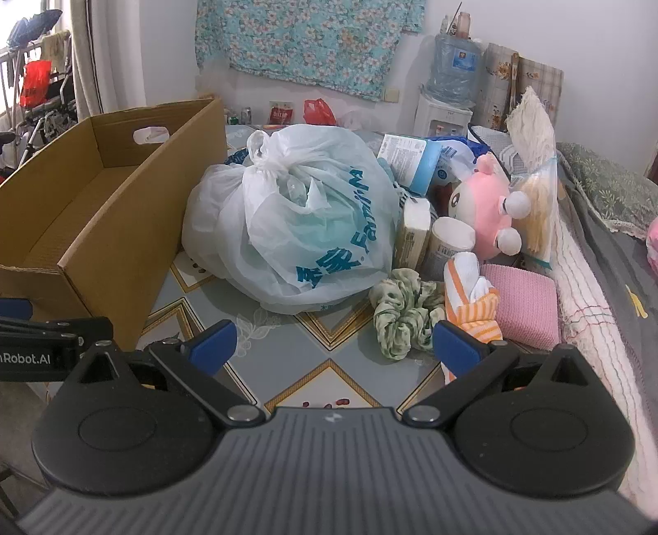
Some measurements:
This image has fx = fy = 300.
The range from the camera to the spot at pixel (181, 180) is 0.31 m.
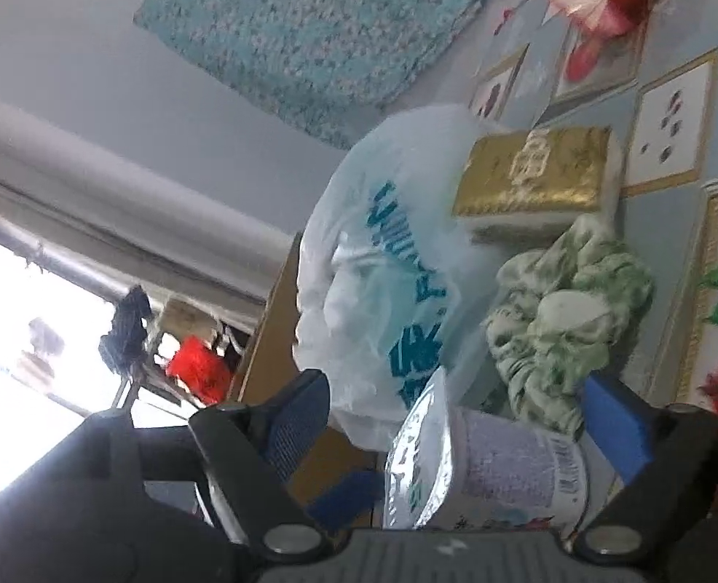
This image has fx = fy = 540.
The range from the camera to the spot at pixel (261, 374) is 0.46 m.
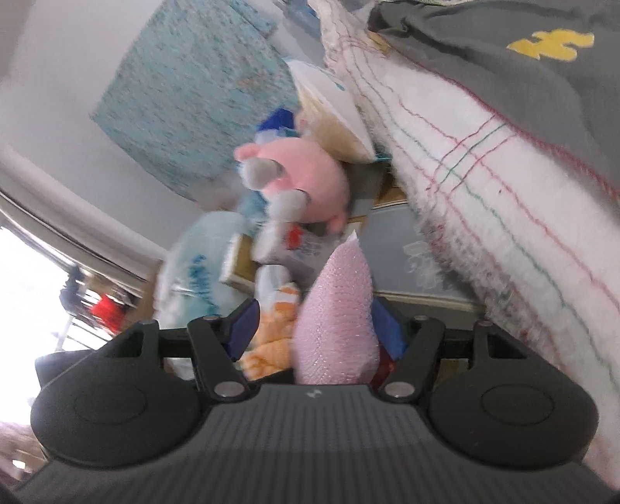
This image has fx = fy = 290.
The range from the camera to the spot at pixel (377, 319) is 0.11 m.
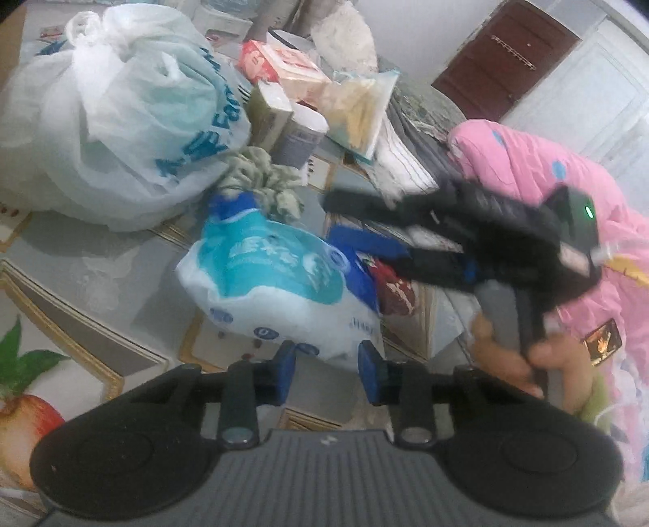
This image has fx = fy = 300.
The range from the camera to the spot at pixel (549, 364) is 0.15 m.
